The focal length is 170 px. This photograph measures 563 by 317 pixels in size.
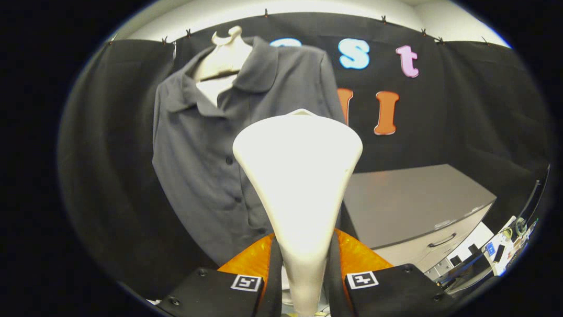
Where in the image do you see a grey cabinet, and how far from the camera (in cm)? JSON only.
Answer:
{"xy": [416, 198], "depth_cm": 54.1}

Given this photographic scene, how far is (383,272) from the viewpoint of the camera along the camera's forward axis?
0.06m

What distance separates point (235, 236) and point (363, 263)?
1.310ft

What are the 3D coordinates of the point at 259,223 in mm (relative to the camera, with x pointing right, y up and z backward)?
(-54, -172, -371)

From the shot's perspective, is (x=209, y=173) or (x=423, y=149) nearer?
(x=209, y=173)

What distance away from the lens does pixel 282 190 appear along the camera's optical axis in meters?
0.12

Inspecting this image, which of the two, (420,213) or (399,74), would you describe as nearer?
(420,213)

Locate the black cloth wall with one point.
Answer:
(477, 104)

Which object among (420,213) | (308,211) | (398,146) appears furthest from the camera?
(398,146)

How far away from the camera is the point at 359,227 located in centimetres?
46.2

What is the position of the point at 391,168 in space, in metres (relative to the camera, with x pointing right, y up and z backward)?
(0.806, -0.079, -1.083)

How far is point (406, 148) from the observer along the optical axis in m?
1.00

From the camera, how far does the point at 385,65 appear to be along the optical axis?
0.78m

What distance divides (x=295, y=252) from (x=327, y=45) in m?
1.10

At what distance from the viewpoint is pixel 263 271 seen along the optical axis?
0.255 feet

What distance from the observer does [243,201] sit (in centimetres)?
36.2

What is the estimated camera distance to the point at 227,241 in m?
0.40

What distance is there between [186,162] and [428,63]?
1536 millimetres

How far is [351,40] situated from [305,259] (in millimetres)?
1183

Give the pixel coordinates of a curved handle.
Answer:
(442, 240)
